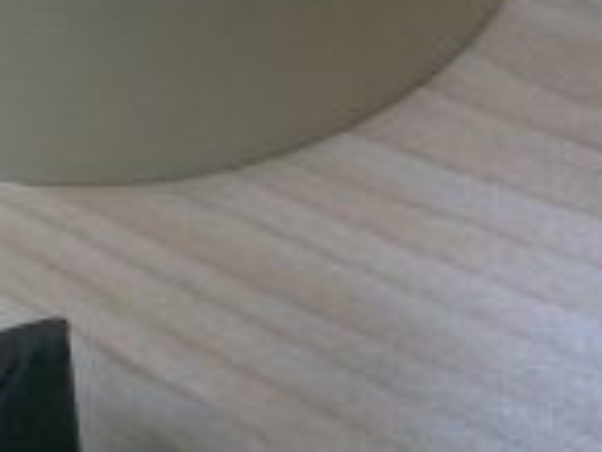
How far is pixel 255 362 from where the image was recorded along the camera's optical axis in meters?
0.109

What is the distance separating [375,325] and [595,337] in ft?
0.089

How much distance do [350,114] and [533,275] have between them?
1.33 inches

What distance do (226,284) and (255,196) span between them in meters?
0.014

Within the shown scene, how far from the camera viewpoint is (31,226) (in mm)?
122

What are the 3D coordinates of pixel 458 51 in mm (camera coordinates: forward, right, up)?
(135, 24, 25)

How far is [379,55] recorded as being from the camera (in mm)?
122

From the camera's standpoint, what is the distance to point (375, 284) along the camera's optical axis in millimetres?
115

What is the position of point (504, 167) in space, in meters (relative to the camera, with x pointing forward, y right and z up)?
(0.124, 0.028, 0.008)

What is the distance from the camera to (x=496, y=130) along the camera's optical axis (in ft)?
0.418

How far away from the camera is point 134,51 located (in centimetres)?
10.6

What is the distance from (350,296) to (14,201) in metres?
0.048

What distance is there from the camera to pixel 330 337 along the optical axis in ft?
0.363

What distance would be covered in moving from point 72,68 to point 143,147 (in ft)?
0.051

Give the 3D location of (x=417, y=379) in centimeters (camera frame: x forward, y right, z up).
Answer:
(10.7, 1.4, -1.9)

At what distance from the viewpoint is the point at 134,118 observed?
11.5 centimetres

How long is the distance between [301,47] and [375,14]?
11 mm

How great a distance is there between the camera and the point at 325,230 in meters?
0.120
